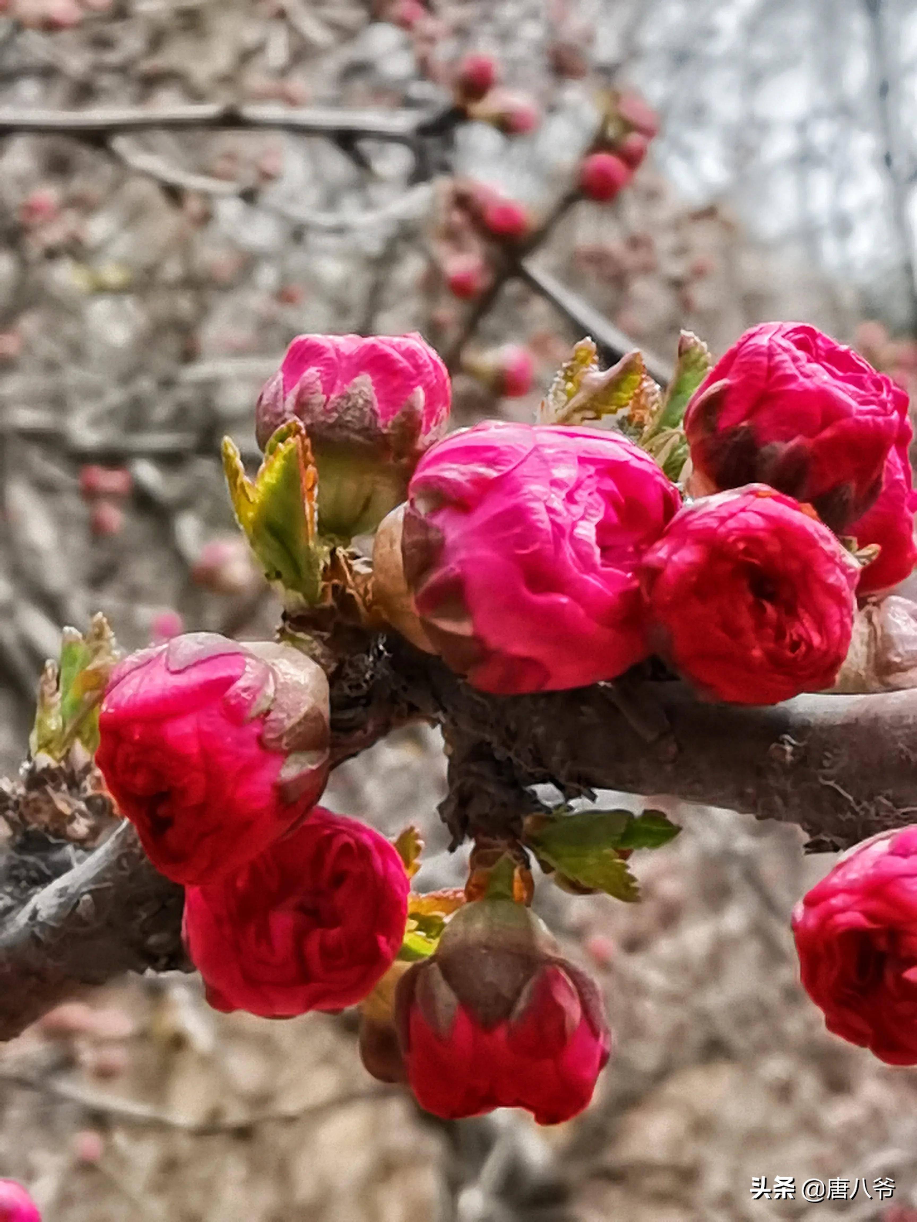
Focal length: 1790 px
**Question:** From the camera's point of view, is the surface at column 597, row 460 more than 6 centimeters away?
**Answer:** yes

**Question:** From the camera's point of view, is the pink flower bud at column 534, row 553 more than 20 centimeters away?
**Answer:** no

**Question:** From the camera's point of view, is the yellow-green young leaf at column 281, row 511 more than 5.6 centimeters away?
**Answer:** yes

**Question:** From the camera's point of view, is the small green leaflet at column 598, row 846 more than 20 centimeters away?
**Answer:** no

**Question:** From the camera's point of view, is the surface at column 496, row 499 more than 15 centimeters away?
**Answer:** no

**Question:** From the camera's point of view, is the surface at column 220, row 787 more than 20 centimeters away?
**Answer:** no

